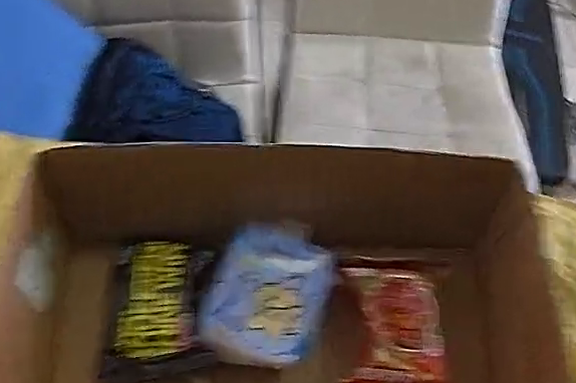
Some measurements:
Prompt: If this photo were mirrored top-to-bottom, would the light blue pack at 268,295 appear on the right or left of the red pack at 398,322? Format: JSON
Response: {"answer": "left"}

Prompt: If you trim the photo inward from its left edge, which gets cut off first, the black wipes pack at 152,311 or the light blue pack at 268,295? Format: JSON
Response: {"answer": "the black wipes pack"}

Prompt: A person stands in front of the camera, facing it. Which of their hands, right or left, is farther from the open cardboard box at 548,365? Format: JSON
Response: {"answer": "right"}

